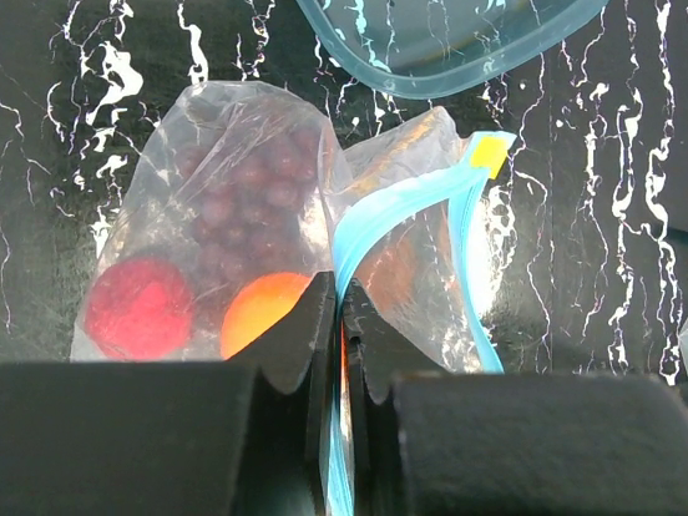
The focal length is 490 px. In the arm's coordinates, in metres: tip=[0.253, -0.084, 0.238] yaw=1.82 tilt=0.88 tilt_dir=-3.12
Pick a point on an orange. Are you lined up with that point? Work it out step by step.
Orange: at (273, 294)
Spot straight below the gripper: (268, 243)
Error right in the image ≈ -0.003 m
Error up in the image ≈ -0.026 m
Image right, in the arm's axes = (cos(yaw), sin(yaw)) = (cos(1.82), sin(1.82)) = (-0.247, 0.969)
Image up, in the arm's axes = (-sin(yaw), cos(yaw)) = (-0.969, -0.247)
Move = error right × image right + error up × image up = -0.003 × (-0.247, 0.969) + (-0.026) × (-0.969, -0.247) = (0.026, 0.004) m
Goal = tip + move = (0.253, -0.084) + (0.026, 0.004) = (0.279, -0.080) m
Length of the move = √(0.026² + 0.004²) = 0.026 m
Lined up (within 0.02 m)? 0.026 ≥ 0.02, so no
